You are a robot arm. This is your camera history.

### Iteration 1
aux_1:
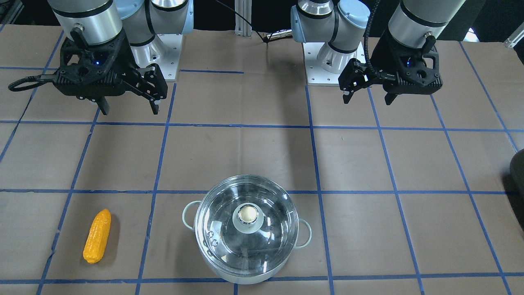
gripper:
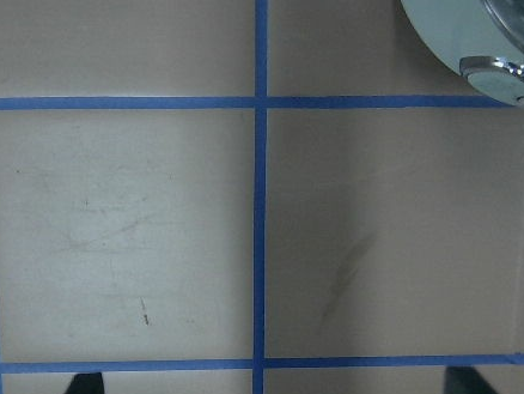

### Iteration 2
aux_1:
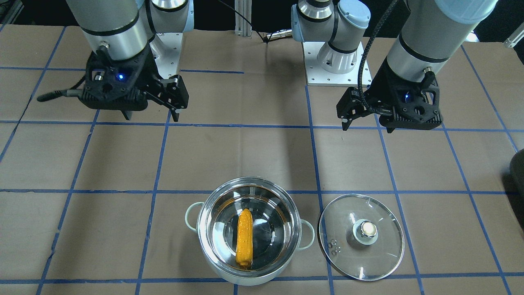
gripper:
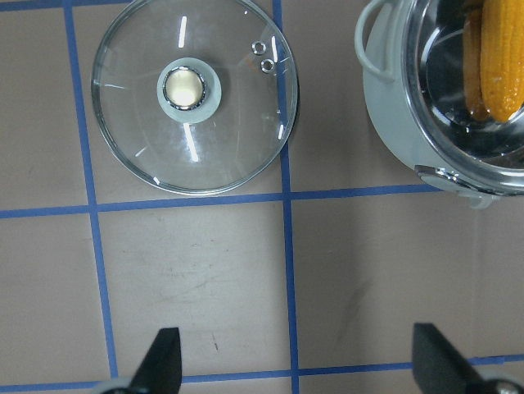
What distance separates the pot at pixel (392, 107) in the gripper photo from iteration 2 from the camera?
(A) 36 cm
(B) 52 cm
A
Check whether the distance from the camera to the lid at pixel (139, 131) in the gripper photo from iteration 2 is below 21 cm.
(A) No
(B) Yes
A
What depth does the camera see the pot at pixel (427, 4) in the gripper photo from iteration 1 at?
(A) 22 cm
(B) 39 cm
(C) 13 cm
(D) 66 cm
B
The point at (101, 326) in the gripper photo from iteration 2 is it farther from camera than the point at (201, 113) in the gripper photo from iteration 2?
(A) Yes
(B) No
A
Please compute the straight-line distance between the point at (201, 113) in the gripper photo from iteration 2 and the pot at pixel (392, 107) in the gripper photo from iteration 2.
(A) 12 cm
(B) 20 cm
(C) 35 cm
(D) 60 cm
B
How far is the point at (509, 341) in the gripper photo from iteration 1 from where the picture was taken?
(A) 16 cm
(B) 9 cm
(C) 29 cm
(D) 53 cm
D
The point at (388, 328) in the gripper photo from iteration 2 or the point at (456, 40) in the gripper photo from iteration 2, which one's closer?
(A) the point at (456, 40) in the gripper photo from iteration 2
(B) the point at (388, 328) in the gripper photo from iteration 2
A
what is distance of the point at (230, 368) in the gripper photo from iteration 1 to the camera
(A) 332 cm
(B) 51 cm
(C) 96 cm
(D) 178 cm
B
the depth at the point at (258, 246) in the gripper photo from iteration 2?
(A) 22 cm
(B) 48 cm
B
